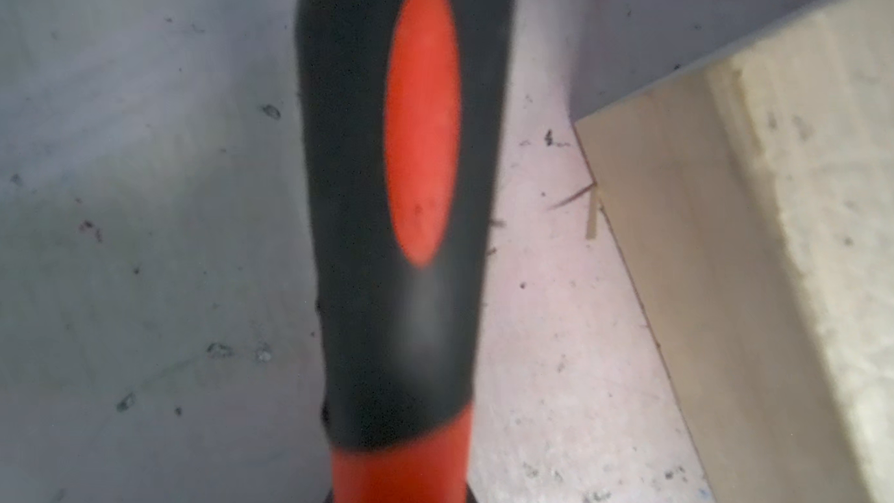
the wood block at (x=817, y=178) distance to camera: 67 millimeters
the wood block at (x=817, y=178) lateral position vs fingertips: right 64 millimeters
